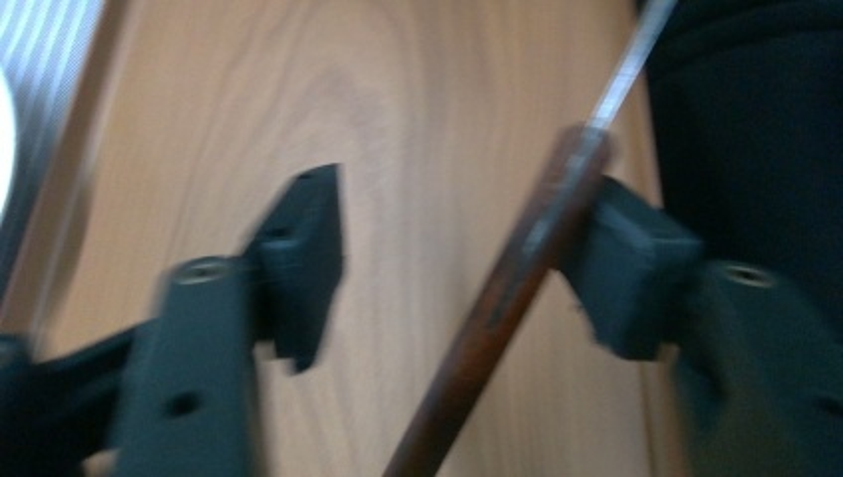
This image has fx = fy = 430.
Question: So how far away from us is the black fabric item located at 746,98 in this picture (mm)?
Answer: 158

